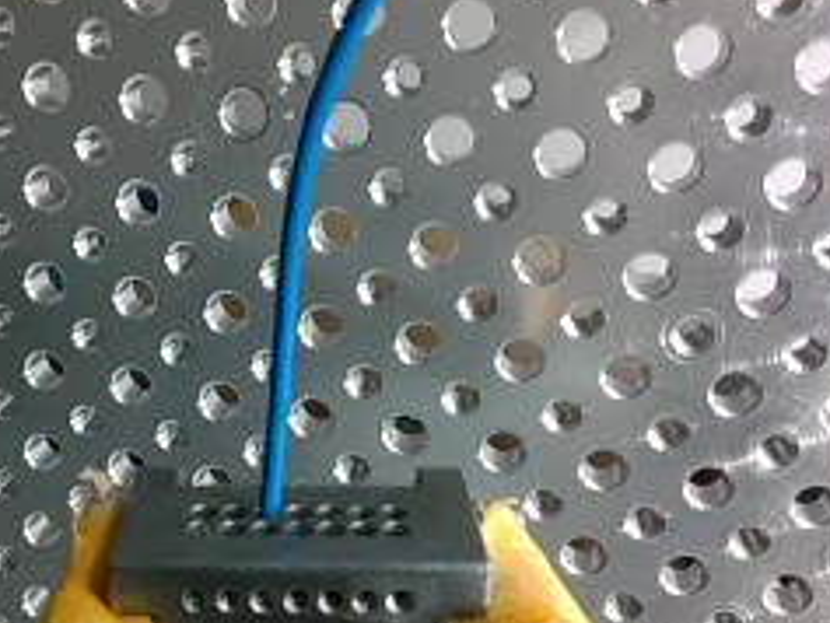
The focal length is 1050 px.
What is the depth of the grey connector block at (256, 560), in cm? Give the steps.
True size ≈ 4.0 cm
Opposite edges: (113, 560), (488, 560)
Size in the image = 488 - 113 = 375 px
Depth = focal length · true size / size in the image = 1050 · 4.0 / 375 = 11.2 cm
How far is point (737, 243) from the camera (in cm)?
19.3
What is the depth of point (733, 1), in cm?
17.9
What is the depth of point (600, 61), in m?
0.186
